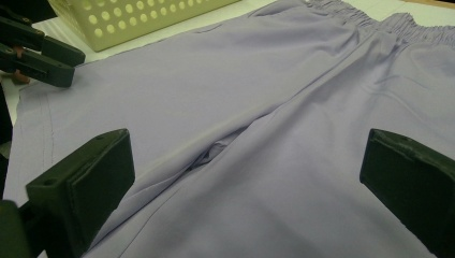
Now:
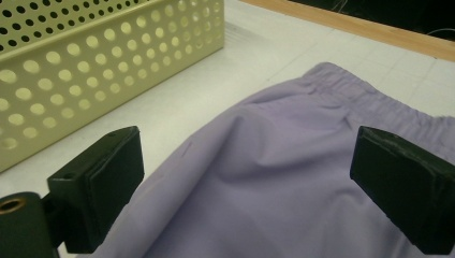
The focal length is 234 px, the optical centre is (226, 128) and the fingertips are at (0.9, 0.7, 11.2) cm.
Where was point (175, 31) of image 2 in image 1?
out of view
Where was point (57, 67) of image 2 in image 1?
out of view
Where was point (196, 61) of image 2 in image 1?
[225, 6]
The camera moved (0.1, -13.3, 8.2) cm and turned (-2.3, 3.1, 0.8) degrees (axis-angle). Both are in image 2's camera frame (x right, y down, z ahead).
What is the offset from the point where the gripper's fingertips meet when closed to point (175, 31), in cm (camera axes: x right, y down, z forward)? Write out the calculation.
Same point in image 1: out of view, so can't triangulate
Estimated depth ≈ 23.3 cm
Right of the camera = (x − centre x) × depth / focal length = (175 − 226) × 23.3 / 234 = -5.1 cm
Down from the camera = (y − centre y) × depth / focal length = (31 − 128) × 23.3 / 234 = -9.7 cm
Offset = (right, down, depth) − fingertips = (-5.1, -9.7, 23.3) − (0.9, 0.7, 11.2) = (-6.0, -10.4, 12.1) cm
Would the fingertips close on that exact spot? no
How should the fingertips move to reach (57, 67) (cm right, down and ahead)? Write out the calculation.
Same point in image 1: out of view, so can't triangulate
Estimated depth ≈ 17.5 cm
Right of the camera ≈ -12.8 cm
Down from the camera ≈ -4.7 cm
Offset = (right, down, depth) − fingertips = (-12.8, -4.7, 17.5) − (0.9, 0.7, 11.2) = (-13.7, -5.4, 6.3) cm
Would the fingertips close on that exact spot? no
